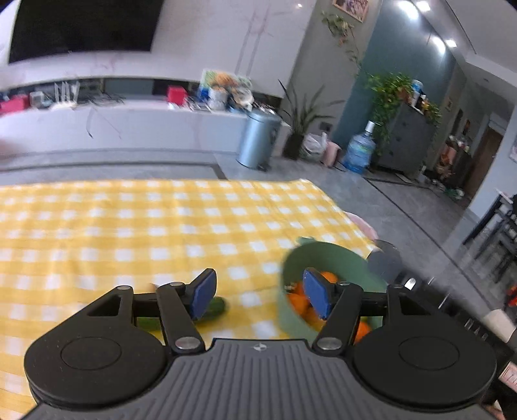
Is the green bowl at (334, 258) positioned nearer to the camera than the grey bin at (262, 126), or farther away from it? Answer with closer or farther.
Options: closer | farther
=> closer
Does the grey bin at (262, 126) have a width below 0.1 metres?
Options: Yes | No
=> No
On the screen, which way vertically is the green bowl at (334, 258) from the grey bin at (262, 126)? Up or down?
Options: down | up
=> down
